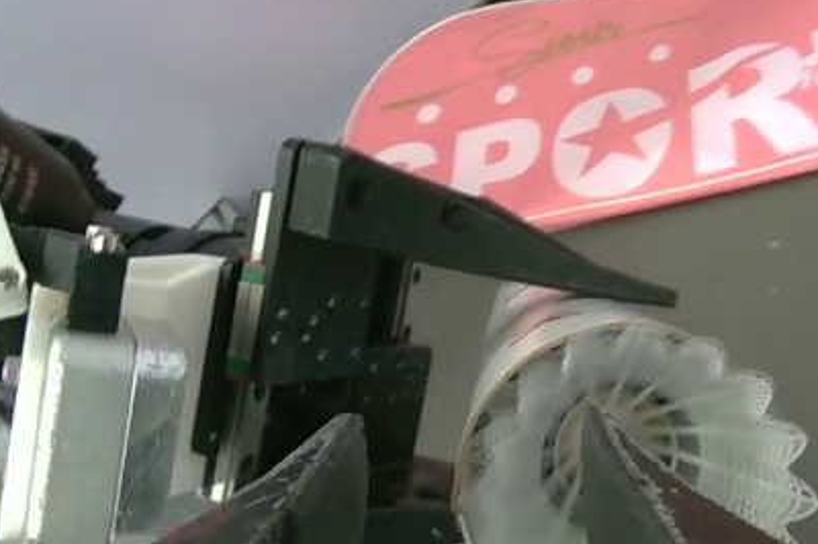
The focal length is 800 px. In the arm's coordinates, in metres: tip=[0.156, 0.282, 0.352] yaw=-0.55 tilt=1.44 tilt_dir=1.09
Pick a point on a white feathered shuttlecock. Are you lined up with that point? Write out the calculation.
White feathered shuttlecock: pixel (657, 416)
Going straight down, the gripper lands at: (514, 462)
Offset right in the image ~ 0.027 m
Offset up in the image ~ 0.012 m
Image right, in the arm's axes = (cos(yaw), sin(yaw)) = (cos(-0.55), sin(-0.55)) = (0.853, -0.523)
Image up, in the arm's axes = (-sin(yaw), cos(yaw)) = (0.523, 0.853)
Move = offset right * image right + offset up * image up = 0.027 * (0.853, -0.523) + 0.012 * (0.523, 0.853) = (0.029, -0.004) m
Goal = tip + move = (0.156, 0.282) + (0.029, -0.004) = (0.185, 0.278) m
Length of the move = sqrt(0.029**2 + (-0.004)**2) = 0.029 m
Lined up (within 0.02 m)? 0.029 >= 0.02, so no
